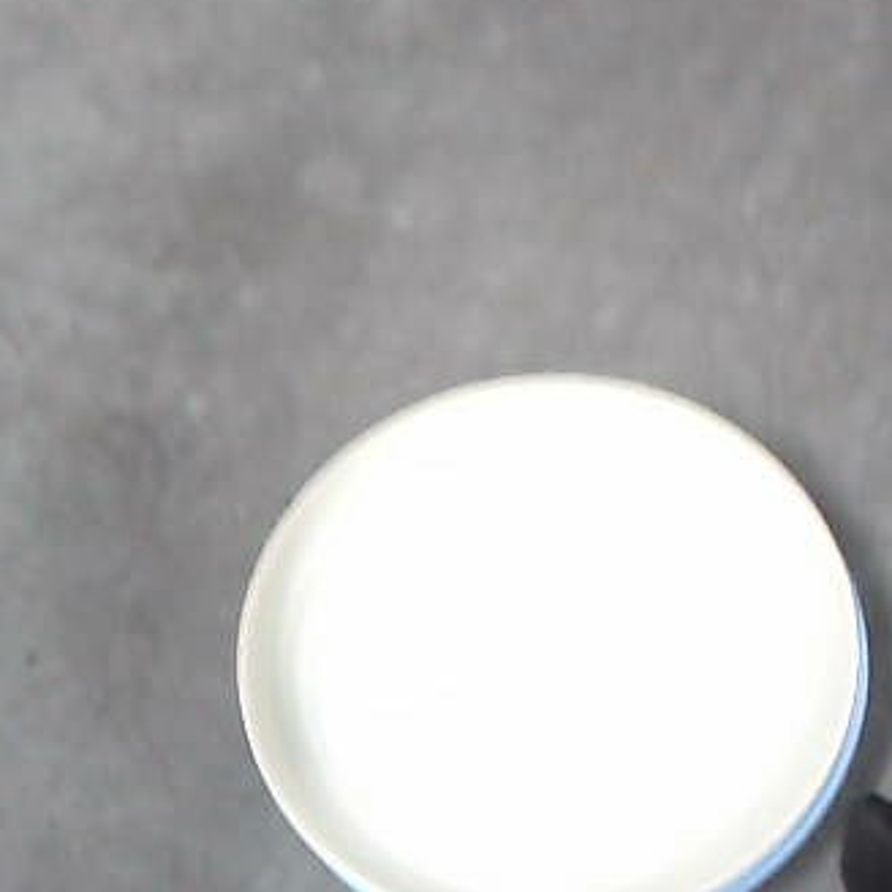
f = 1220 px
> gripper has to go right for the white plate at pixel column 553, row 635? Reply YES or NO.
YES.
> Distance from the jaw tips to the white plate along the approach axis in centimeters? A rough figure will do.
29 cm.
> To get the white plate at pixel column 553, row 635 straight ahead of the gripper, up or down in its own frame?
Down.
